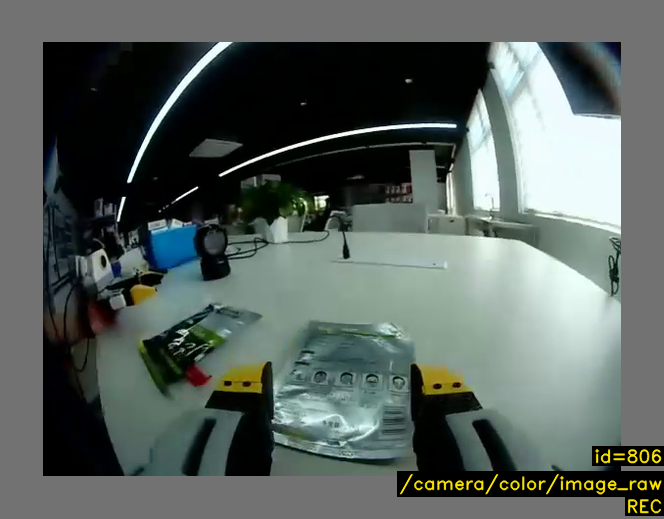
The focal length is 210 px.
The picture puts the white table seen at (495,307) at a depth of 0.225m.
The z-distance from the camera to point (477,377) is 0.125m.
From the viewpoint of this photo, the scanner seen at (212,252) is 0.451m away.
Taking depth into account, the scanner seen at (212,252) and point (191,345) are 0.329m apart.
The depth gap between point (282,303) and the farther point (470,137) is 2.416m.
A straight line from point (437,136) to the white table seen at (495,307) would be 4.993m long.
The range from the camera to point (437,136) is 3.695m.
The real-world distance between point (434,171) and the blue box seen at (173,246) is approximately 5.510m.
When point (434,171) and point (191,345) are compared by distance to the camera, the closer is point (191,345).
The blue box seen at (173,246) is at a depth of 0.615m.
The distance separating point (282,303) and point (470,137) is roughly 4.273m.
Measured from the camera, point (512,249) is 0.540m away.
